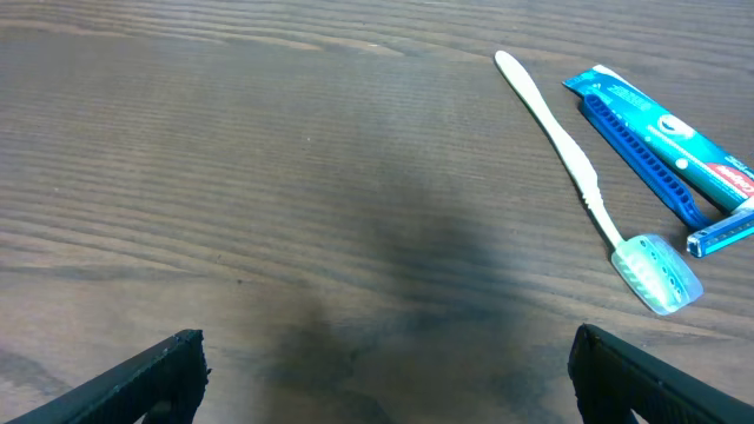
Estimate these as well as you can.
how much to nudge the hand left or right for the toothpaste tube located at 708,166 -> It comes to 17.7 centimetres to the right.
Would lining up on the toothbrush located at 655,272 mean heading right? Answer yes or no. -> yes
In this picture, how far from the camera is the toothbrush located at 655,272? -> I'd estimate 17.8 centimetres.
